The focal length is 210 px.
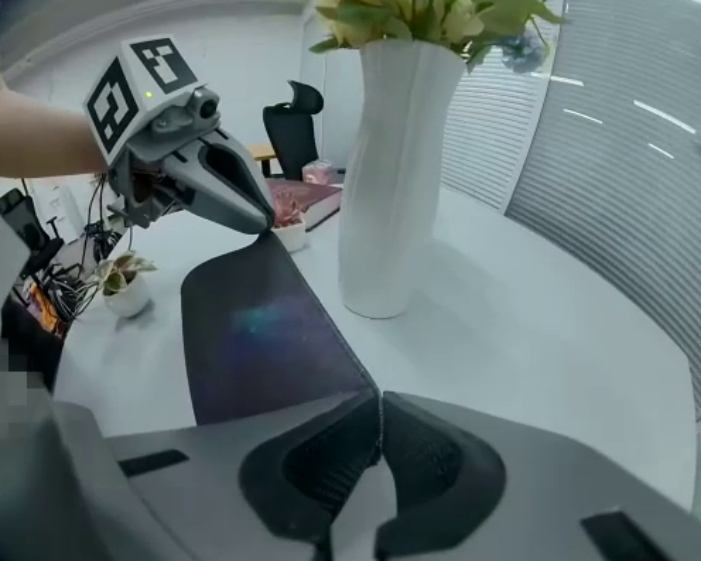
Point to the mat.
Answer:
(267,332)

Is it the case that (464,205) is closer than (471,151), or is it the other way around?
(464,205)

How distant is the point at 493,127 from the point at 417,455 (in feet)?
3.357

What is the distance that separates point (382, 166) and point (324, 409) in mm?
151

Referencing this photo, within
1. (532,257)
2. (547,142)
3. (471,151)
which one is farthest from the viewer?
(471,151)

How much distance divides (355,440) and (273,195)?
43.7 cm

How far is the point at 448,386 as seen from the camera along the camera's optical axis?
16.8cm

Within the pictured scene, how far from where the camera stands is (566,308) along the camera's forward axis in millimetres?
240

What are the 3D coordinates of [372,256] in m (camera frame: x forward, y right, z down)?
(0.181, 0.018, -0.021)

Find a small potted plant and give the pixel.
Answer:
(125,283)

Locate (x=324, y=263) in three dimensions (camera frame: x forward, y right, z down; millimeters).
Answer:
(313, -39, -25)

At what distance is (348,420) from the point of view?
80 millimetres

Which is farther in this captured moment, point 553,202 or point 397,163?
point 553,202

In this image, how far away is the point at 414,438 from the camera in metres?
0.072

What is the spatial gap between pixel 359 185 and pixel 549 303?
13.36 inches

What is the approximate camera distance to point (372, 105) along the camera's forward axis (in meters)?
0.122

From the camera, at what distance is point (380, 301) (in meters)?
0.211

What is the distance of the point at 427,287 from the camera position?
0.277 metres

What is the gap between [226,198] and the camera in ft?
0.520
